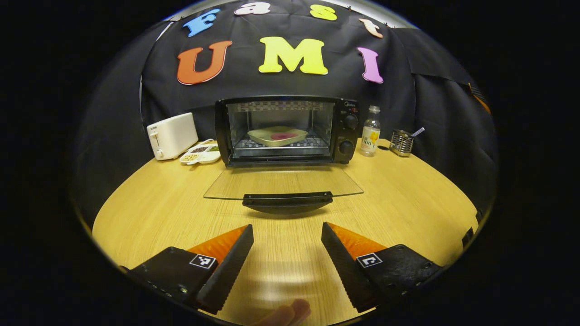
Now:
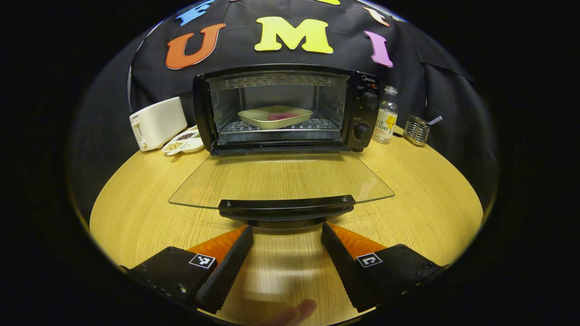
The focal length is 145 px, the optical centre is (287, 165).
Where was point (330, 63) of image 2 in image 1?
[324, 84]
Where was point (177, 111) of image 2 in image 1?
[190, 126]
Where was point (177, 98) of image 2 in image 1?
[190, 114]
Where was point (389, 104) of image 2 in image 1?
[373, 122]
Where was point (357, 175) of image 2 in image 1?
[341, 181]
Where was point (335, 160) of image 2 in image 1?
[324, 170]
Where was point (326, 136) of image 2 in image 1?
[318, 151]
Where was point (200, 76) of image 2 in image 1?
[221, 101]
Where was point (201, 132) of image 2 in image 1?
[221, 147]
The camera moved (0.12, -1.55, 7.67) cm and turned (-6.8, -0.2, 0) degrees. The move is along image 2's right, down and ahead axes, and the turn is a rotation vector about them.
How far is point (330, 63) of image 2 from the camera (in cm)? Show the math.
In image 1: (324, 84)
Lens distortion: too large to triangulate
Estimated depth ~ 42.2 cm
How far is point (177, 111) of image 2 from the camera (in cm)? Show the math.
In image 1: (190, 126)
Lens distortion: too large to triangulate
Estimated depth ~ 38.0 cm
